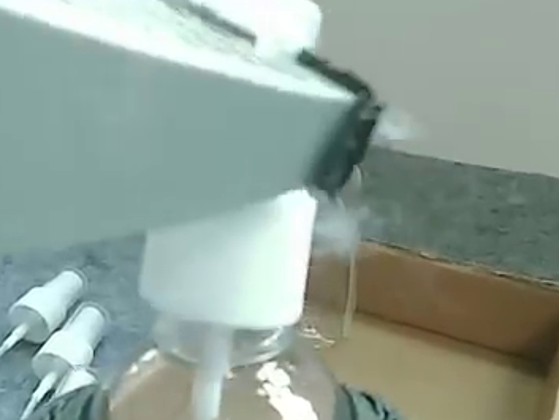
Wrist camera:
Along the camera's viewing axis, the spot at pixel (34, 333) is 327mm out.
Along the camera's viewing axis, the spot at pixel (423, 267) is 321mm out.
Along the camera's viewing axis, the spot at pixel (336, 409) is 102mm out.
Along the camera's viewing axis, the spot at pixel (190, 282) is 90mm out.
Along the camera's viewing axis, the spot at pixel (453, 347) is 324mm out.
